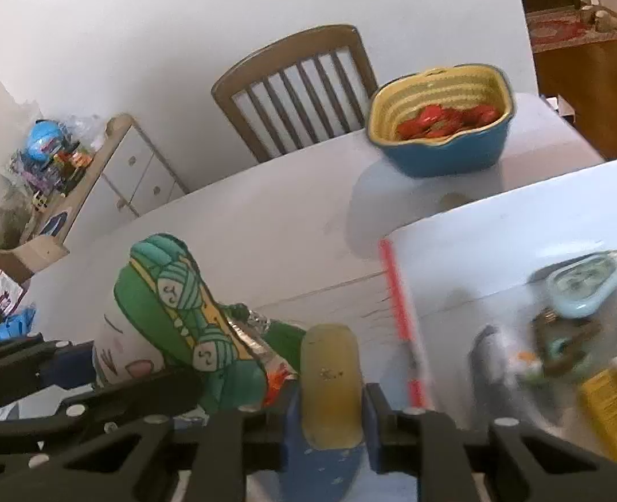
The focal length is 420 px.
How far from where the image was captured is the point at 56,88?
122.8 centimetres

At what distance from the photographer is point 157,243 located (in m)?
0.156

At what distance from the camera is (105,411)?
118 millimetres

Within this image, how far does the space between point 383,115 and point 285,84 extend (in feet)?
2.564

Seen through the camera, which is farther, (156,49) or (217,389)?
(156,49)

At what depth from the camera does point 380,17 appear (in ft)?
3.708

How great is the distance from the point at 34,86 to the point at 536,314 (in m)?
1.602

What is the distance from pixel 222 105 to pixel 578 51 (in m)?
2.084

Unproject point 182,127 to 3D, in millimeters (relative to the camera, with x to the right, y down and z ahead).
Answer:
(-431, -426, 1378)

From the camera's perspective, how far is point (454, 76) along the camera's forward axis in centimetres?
52.3

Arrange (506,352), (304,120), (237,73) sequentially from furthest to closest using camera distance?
1. (304,120)
2. (237,73)
3. (506,352)

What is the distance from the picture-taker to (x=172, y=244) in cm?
15.7

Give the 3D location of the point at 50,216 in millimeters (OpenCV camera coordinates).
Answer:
(-726, -112, 1045)

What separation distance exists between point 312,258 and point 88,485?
0.453m

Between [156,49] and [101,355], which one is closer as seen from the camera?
[101,355]

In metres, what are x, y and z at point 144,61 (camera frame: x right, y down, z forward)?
(-0.527, -0.613, 1.202)

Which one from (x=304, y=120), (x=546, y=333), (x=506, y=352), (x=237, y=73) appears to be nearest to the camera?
(x=506, y=352)

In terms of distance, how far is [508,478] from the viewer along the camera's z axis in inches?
2.60

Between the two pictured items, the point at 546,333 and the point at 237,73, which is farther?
the point at 237,73

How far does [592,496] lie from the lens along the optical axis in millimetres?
49

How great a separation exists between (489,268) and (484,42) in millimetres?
1138

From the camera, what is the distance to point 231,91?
1.182 m

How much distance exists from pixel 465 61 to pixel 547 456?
1394mm
